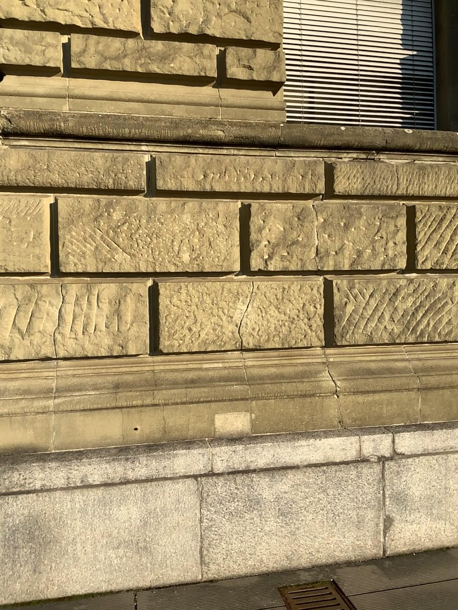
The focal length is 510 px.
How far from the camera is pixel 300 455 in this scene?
10.1ft

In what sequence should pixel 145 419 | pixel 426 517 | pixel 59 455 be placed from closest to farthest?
1. pixel 59 455
2. pixel 145 419
3. pixel 426 517

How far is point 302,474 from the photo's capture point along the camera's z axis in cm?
311

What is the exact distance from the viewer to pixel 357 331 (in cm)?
344

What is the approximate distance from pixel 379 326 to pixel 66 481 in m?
2.20

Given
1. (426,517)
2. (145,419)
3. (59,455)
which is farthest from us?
(426,517)

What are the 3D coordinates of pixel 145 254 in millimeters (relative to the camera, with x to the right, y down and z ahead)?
(-507, -267, 3115)

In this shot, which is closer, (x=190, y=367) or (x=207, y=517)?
(x=207, y=517)

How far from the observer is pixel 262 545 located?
3.05 metres

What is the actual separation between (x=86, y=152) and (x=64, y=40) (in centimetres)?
73

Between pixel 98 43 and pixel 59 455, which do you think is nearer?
pixel 59 455

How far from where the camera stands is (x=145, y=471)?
2.90 m

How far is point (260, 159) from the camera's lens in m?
3.26

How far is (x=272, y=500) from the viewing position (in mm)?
3062

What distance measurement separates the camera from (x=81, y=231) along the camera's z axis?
304 cm

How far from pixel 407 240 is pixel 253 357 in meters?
1.35

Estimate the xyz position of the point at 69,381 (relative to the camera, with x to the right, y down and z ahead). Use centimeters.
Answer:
(-95, 50, 304)

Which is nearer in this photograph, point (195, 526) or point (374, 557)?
point (195, 526)

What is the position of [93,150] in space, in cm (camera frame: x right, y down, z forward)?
(-82, -90, 307)

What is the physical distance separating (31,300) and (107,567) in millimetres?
1592

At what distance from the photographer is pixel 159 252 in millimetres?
3129

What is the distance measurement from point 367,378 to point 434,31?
3.10 meters

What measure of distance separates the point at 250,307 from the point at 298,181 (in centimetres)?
89
